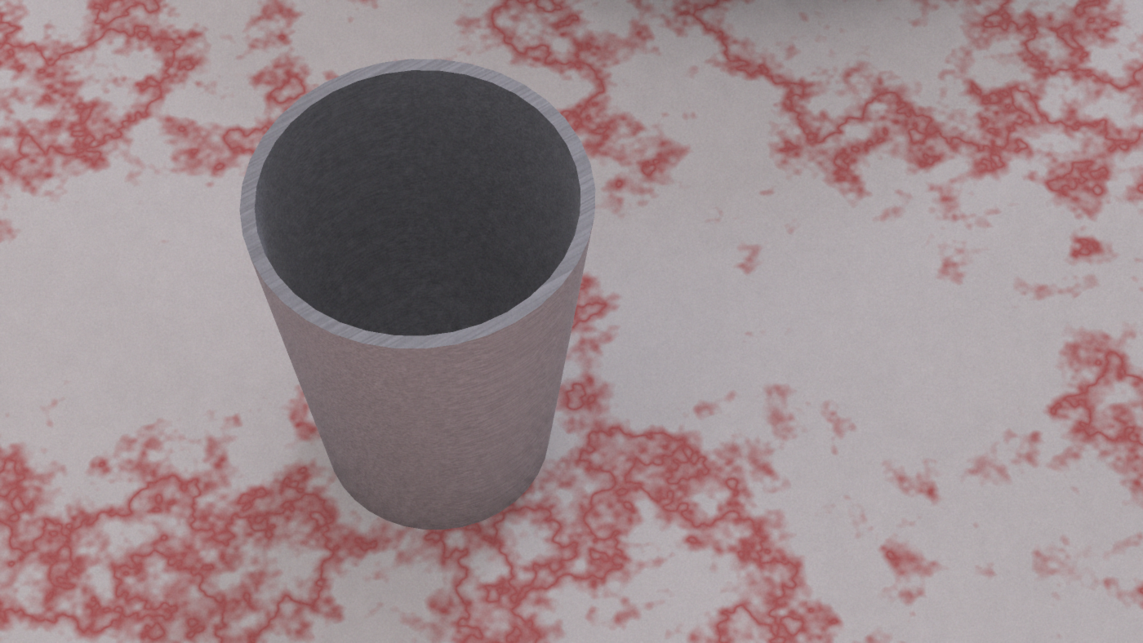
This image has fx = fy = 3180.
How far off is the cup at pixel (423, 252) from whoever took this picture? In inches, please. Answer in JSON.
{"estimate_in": 27.8}
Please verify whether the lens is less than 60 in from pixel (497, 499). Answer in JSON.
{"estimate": true}
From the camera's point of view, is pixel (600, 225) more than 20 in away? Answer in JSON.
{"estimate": true}
